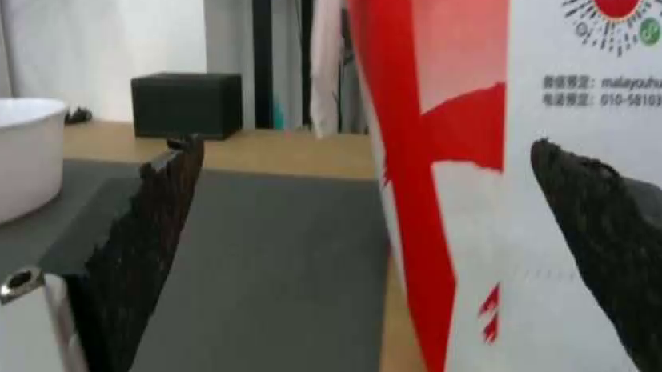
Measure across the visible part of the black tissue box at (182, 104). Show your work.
Real size ≈ 22.9 cm
Edge pixels: (133, 104), (242, 106)
Size in the image = √((242 - 133)² + (106 - 104)²) = 109 px
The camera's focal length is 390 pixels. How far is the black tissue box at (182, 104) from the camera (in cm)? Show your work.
Depth = focal length × real size / size in the image = 390 × 22.9 / 109 = 81.9 cm
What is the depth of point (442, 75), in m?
0.201
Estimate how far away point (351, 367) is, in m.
0.304
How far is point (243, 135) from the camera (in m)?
0.843
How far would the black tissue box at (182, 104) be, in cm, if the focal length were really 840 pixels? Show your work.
Depth = focal length × real size / size in the image = 840 × 22.9 / 109 = 176.5 cm
